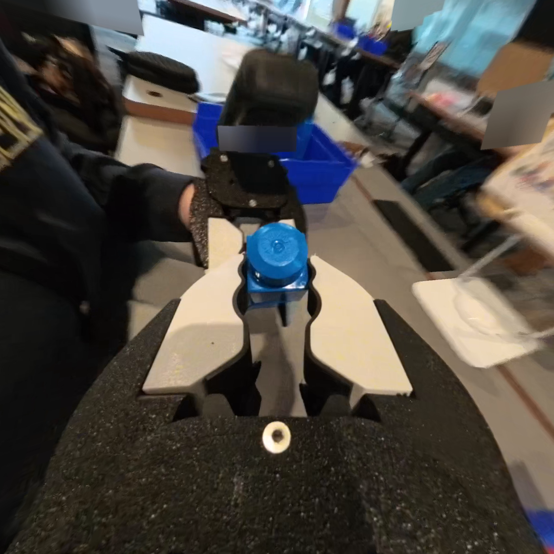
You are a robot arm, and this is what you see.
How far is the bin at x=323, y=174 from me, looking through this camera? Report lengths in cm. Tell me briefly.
About 47.0 cm from the camera.
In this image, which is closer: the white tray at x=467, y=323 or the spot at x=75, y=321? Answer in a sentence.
The spot at x=75, y=321 is in front.
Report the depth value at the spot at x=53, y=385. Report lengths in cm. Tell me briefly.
About 15.8 cm.
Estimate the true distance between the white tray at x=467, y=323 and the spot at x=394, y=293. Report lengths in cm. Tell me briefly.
Roughly 14.4 cm.
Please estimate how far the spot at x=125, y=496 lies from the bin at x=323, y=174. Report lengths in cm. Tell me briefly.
Roughly 51.0 cm in a straight line.
